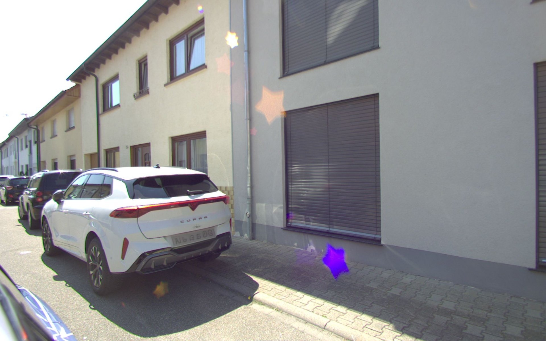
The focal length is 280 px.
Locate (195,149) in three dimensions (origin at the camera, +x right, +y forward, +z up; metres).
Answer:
(-2.20, 8.49, 0.58)

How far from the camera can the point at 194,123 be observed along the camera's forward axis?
752 centimetres

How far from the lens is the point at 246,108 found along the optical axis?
5946 millimetres

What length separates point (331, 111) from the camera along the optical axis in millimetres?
4876

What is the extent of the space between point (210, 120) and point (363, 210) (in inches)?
169

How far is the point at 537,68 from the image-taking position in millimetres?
3071

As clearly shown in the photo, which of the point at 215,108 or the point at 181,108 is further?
the point at 181,108

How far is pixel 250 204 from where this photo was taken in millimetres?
5967

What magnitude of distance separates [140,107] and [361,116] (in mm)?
8108

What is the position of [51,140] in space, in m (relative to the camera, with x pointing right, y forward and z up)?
(-15.47, 20.25, 2.04)

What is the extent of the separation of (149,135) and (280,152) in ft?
19.0

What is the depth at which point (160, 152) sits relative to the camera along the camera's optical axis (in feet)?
29.0

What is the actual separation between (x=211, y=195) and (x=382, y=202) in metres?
2.55

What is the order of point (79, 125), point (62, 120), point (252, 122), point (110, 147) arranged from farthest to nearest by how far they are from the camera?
point (62, 120) → point (79, 125) → point (110, 147) → point (252, 122)

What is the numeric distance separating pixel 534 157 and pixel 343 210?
243 cm

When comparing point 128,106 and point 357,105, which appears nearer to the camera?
point 357,105

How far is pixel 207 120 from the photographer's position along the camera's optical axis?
23.3ft

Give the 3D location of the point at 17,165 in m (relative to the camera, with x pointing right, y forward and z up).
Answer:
(-32.62, 36.81, 0.54)

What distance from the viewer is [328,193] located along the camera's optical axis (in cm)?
492

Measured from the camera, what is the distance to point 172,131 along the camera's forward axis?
27.2 feet

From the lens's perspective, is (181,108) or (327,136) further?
(181,108)

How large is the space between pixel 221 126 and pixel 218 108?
446mm

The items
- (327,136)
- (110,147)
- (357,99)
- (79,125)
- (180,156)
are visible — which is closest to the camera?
(357,99)
